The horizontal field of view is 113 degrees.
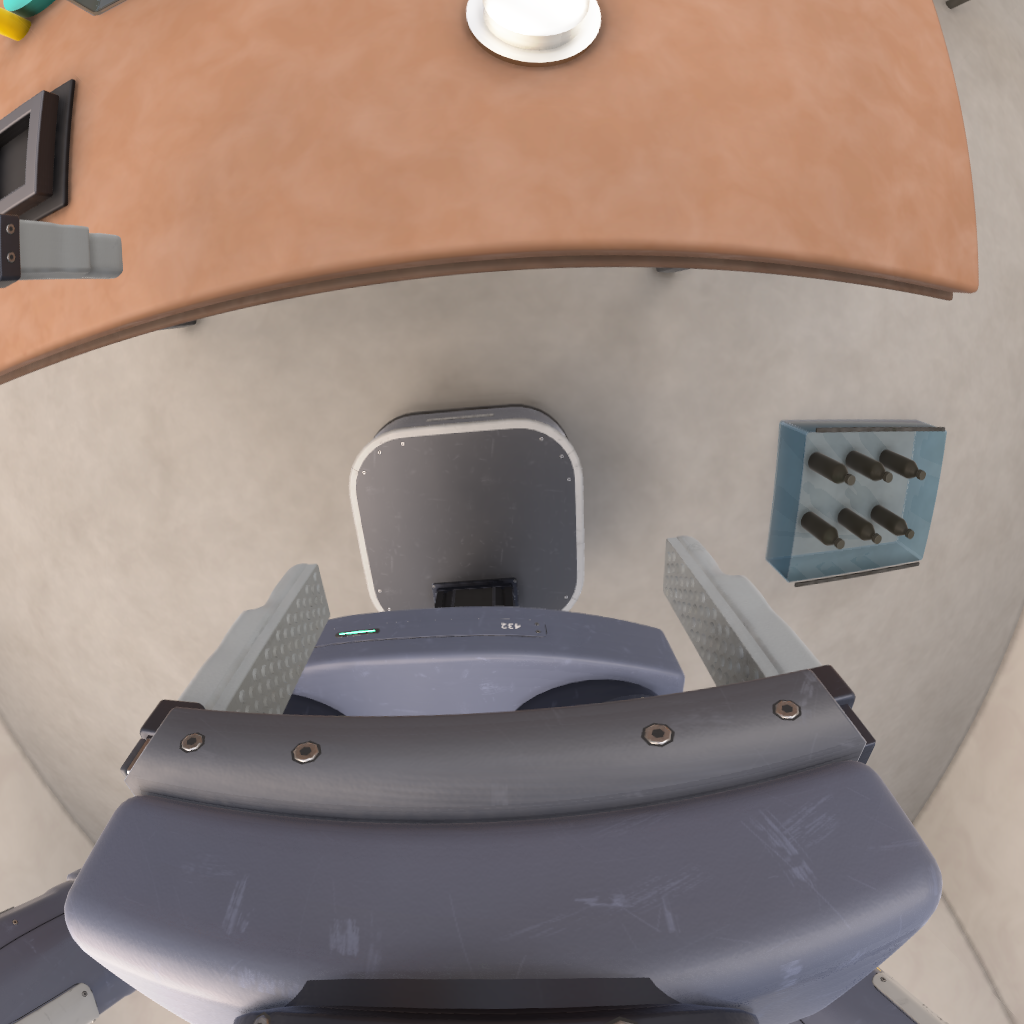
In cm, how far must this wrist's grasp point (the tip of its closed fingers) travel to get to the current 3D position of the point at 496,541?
90.9

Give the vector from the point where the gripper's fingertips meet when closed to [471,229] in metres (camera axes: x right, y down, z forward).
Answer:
(-0.022, -0.221, 0.166)

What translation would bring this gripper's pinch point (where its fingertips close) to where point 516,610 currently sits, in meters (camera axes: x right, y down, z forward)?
(0.010, 0.070, 0.310)

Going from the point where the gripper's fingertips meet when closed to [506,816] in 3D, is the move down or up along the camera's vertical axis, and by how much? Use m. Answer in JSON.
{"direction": "down", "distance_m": 0.016}

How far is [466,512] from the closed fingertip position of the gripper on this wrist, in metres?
0.887

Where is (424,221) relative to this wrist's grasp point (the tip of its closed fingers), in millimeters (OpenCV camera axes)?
(-56, -227, 162)

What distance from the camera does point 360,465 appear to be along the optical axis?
100.2cm

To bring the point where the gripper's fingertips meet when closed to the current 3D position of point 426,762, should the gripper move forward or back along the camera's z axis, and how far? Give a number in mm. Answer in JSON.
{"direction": "back", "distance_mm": 98}

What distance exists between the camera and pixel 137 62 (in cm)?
24.2

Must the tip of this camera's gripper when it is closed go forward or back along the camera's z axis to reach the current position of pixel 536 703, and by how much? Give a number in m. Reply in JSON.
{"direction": "forward", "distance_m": 0.256}

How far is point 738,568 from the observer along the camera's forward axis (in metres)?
1.406

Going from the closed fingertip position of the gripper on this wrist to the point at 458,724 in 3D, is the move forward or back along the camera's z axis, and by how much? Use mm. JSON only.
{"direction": "back", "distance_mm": 91}

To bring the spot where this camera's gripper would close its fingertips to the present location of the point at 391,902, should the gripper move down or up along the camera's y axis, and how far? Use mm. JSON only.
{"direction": "down", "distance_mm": 20}

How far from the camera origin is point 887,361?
1.189m

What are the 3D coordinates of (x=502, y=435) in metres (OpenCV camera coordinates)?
(-0.018, -0.147, 0.991)

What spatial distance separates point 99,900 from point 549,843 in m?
0.057

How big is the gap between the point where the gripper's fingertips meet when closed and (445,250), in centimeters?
27.2

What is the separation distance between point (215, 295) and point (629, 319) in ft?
3.296

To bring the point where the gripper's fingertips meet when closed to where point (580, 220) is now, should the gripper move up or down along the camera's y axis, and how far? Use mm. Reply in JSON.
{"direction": "up", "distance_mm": 229}

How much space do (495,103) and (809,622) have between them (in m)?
1.696
